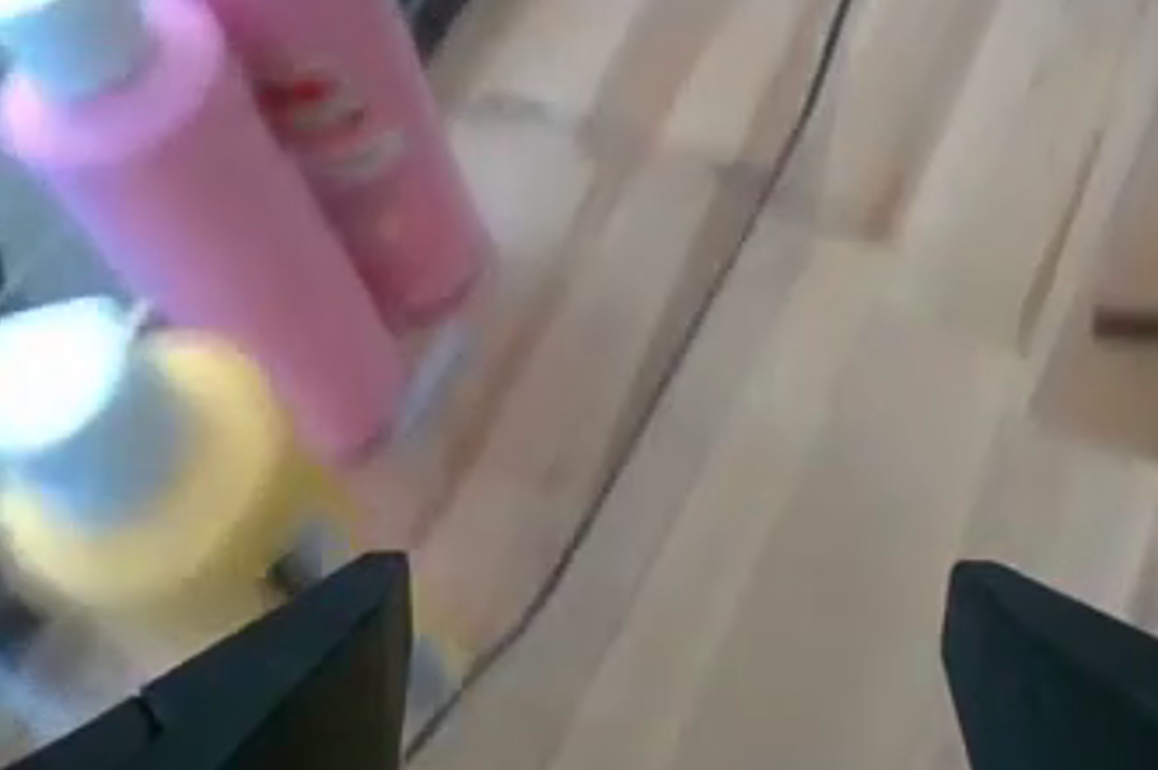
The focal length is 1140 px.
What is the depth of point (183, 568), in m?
0.177
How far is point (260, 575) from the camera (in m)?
0.190
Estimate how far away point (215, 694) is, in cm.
7.5
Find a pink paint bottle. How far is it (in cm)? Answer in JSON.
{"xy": [127, 120], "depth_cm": 22.4}
